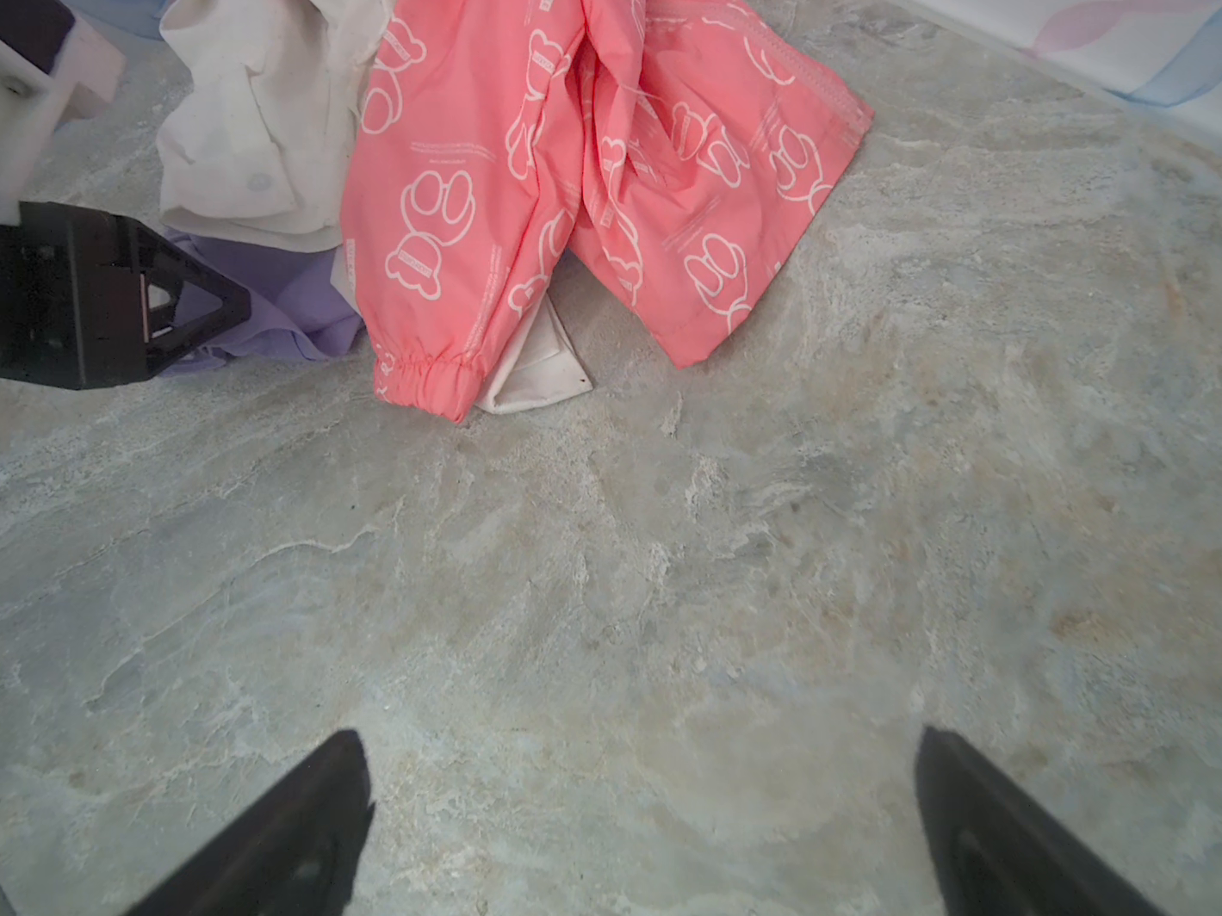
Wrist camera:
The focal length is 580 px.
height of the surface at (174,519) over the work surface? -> It's 0 millimeters up.
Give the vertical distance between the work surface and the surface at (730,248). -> Its height is 40 millimeters.
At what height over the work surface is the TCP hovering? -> The tips are 199 millimeters up.
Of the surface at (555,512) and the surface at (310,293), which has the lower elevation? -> It's the surface at (555,512).
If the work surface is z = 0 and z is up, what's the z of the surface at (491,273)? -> Its height is 58 millimeters.
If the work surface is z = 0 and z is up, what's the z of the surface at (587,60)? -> Its height is 77 millimeters.
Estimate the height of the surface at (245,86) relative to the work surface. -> It's 64 millimeters up.
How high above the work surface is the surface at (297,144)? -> Its height is 50 millimeters.
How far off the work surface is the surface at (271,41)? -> It's 61 millimeters up.
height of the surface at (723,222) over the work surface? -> It's 46 millimeters up.
